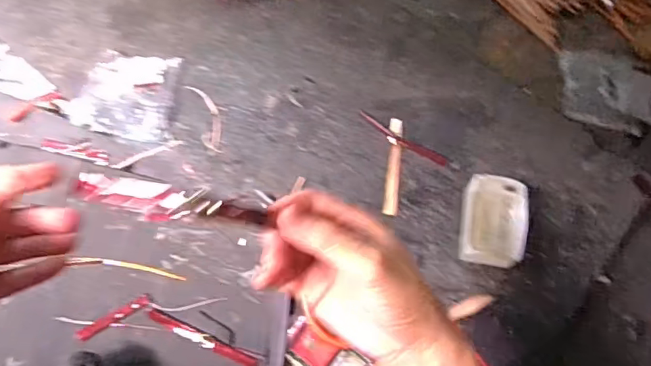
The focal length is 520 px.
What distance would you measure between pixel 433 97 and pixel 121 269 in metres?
0.478

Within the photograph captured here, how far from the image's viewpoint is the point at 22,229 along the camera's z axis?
0.319 metres

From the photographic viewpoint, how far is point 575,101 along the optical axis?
76.0 cm

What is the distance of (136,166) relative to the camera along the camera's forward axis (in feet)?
2.285

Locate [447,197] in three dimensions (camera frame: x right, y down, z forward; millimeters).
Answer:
(161, 19, 684)

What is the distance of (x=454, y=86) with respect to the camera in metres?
0.749

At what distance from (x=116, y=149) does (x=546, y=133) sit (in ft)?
1.912

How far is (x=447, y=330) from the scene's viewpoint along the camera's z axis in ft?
1.116

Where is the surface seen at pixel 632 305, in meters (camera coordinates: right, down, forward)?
(0.386, 0.154, 0.653)

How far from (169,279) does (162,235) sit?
6.0 centimetres

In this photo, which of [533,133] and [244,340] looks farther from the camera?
[533,133]

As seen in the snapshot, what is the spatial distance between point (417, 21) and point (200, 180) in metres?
0.405

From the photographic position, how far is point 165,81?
0.743 m

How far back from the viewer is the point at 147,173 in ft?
2.261

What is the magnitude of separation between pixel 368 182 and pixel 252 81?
0.727 feet

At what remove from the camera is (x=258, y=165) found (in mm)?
703

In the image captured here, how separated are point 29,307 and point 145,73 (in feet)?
1.131

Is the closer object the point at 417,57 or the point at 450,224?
the point at 450,224

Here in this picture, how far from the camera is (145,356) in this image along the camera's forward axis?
62.1 centimetres

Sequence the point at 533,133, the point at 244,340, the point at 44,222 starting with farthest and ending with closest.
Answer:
the point at 533,133 → the point at 244,340 → the point at 44,222

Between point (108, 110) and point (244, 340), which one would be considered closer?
point (244, 340)

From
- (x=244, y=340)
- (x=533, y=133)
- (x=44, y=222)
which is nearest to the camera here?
(x=44, y=222)

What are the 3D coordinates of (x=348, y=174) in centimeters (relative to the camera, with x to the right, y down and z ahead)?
(3.1, -1.2, 70.0)
